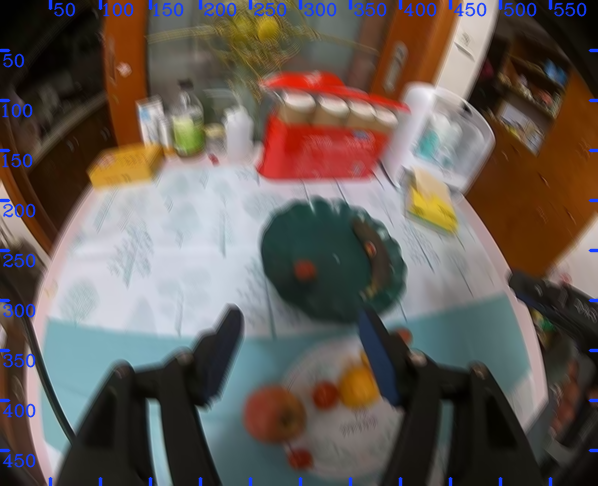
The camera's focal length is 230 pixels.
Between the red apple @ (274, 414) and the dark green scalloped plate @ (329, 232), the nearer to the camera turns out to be the red apple.
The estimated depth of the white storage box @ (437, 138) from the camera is 0.487 metres.
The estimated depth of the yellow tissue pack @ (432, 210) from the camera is 0.447 metres.
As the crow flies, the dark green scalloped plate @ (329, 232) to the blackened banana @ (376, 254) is 0.094 metres.
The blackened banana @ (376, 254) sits 0.361 metres from the camera.
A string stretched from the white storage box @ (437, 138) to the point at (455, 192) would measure 0.164 metres.
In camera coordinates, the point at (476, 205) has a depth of 1.610 metres.
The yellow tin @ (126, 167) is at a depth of 0.380 metres.
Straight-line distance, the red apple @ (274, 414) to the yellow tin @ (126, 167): 0.538 metres.
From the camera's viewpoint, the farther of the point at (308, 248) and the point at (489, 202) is the point at (489, 202).
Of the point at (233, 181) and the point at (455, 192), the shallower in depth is the point at (233, 181).
